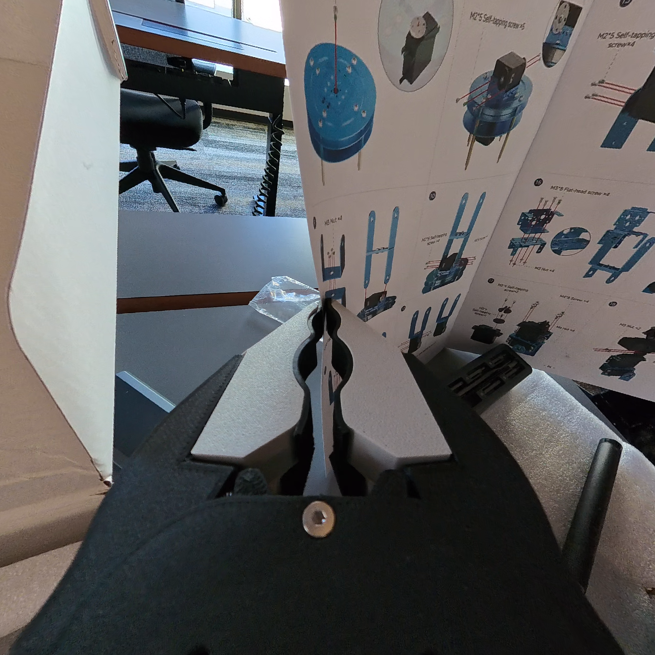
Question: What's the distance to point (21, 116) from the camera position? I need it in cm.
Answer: ~8.2 cm.

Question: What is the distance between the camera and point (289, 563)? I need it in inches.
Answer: ~1.8 in.

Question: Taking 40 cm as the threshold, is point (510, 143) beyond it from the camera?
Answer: No.

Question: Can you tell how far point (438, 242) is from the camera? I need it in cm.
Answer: ~18.0 cm.

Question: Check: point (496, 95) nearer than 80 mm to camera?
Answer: No.

